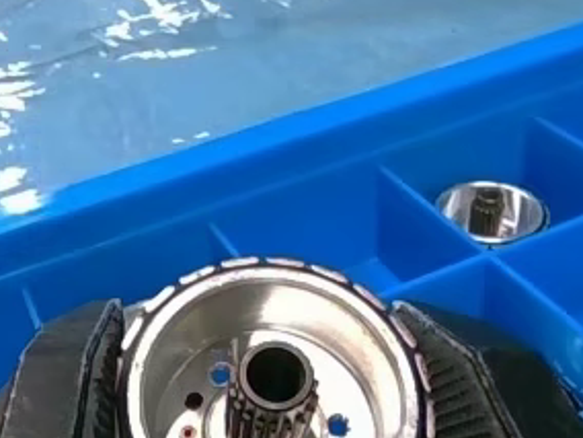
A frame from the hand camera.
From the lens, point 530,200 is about 0.229 m away.
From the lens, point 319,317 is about 0.092 m away.
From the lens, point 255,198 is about 0.214 m away.
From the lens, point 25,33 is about 0.441 m away.
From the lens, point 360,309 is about 0.090 m away.
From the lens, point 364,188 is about 0.230 m away.
